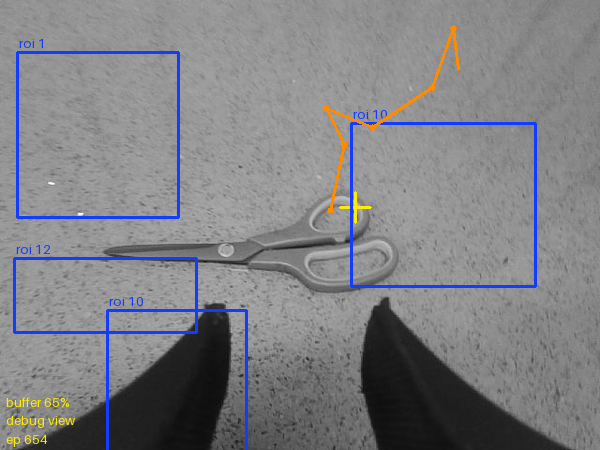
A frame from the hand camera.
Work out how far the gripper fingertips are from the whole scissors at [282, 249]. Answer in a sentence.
The whole scissors at [282, 249] is 8.3 inches away.
